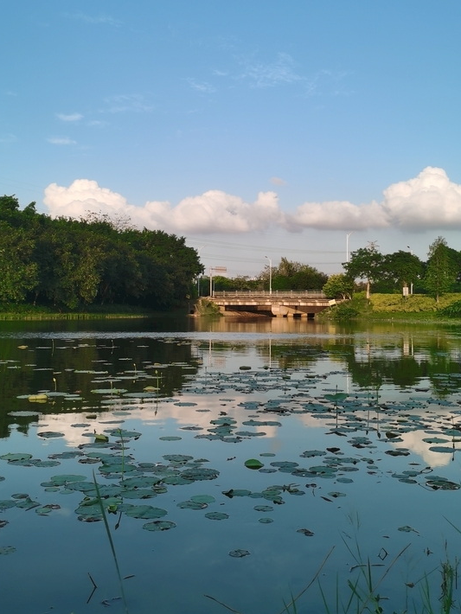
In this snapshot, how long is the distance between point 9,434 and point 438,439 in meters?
5.21

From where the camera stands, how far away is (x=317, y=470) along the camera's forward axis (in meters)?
6.21

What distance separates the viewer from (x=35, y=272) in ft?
154

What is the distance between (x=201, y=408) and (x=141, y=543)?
528cm

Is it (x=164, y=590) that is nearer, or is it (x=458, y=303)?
(x=164, y=590)

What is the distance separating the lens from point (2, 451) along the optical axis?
268 inches

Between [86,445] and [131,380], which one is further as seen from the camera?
[131,380]

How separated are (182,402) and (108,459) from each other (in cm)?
393

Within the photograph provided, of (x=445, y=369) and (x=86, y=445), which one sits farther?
(x=445, y=369)

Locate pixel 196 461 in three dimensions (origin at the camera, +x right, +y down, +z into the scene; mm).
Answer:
(-352, 1601, 6524)

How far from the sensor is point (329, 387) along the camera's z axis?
40.0ft

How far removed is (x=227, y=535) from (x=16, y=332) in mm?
26137

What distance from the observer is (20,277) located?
46.4 m

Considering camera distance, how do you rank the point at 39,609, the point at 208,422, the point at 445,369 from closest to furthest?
the point at 39,609 < the point at 208,422 < the point at 445,369

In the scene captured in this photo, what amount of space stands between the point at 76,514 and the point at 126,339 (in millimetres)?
21451

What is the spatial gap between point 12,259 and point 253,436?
4172 centimetres

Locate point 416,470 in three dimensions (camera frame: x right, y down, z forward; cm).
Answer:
(185, 163, 627)

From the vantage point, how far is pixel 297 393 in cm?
1146

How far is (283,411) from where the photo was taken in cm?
957

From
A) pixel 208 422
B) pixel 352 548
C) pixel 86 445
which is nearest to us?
pixel 352 548

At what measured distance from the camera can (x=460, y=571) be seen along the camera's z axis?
413cm

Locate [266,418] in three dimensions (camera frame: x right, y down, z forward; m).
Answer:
(0.52, 1.60, 8.98)

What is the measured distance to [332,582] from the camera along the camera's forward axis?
393cm
